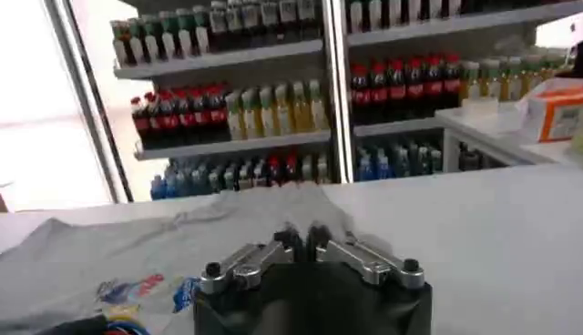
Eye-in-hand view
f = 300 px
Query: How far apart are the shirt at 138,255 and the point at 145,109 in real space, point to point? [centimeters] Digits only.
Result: 110.7
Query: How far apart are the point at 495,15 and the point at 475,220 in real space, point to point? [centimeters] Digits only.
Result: 106.5
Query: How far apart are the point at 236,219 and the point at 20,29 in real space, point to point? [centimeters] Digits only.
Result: 233.8
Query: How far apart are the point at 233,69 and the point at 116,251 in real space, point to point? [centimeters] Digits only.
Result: 126.2
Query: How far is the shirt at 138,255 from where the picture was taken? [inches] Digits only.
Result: 16.2
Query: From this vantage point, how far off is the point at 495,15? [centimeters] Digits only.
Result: 108.4
